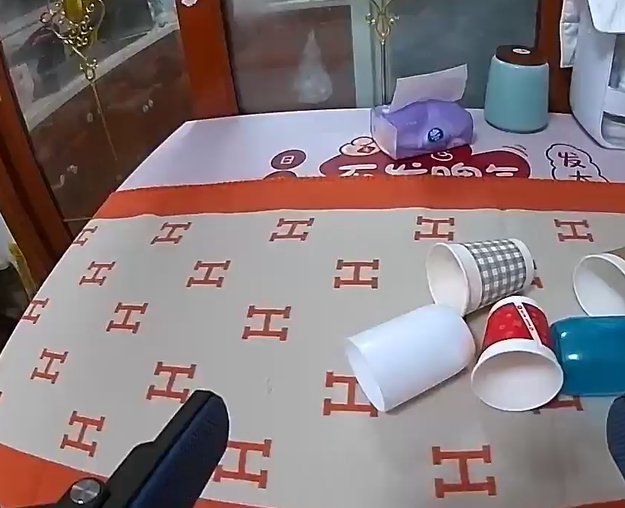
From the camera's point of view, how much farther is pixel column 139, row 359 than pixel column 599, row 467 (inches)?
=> 6.5
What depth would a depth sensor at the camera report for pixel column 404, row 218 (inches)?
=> 21.2
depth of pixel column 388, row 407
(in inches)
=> 12.7
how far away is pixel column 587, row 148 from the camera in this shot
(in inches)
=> 24.6
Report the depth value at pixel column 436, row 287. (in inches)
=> 16.8
